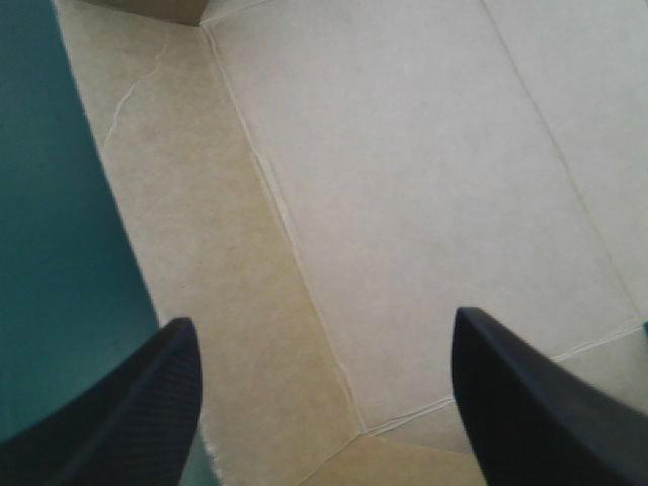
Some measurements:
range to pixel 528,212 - 31.1 centimeters
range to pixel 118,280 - 31.6 centimeters
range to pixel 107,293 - 31.6 centimeters
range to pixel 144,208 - 25.2 centimeters
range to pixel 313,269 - 31.2 centimeters
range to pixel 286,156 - 32.4 centimeters
